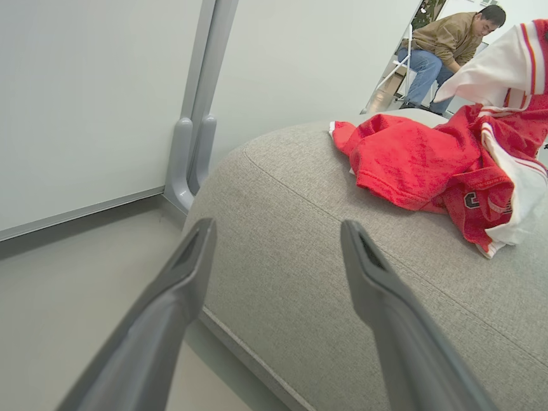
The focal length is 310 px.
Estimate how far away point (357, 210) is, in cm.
32.0
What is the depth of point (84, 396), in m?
0.054
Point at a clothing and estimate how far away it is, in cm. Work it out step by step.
Location: (444, 37)
Endpoints: (441, 19), (451, 63)
Size in pixels = √((451 - 441)² + (63 - 19)²) = 45 px
Physical size ≈ 38.4 cm
Distance from the camera = focal length · physical size / size in pixels = 310 · 38.4 / 45 = 264.5 cm
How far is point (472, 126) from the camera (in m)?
0.326
